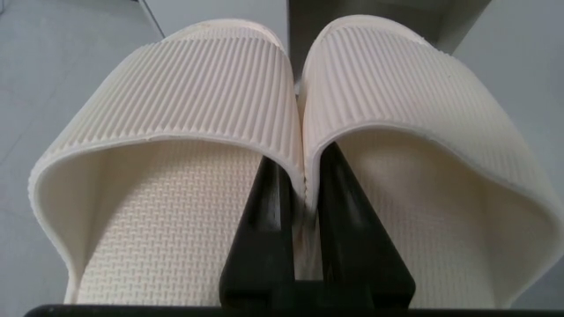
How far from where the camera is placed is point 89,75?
0.821m

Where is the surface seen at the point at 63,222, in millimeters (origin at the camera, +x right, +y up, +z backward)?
(-86, -26, -114)

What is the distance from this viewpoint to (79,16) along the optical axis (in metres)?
0.906

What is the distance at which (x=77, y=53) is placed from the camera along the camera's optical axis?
0.854 metres

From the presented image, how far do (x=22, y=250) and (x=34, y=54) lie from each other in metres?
0.586

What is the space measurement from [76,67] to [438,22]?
0.958 meters

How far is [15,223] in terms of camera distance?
2.246 ft

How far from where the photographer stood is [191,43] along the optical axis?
0.480 ft

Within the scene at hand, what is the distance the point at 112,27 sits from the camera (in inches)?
34.60

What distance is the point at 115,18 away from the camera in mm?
890

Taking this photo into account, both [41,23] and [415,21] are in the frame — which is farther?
[41,23]

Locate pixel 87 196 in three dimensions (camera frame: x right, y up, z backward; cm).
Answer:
(-8.3, -1.7, -12.4)

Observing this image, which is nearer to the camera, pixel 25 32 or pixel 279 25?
pixel 279 25

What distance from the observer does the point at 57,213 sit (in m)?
0.111

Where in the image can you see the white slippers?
(220, 114)

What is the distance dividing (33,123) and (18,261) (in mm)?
359

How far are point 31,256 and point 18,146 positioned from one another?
11.75 inches

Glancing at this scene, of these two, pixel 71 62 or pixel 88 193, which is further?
pixel 71 62
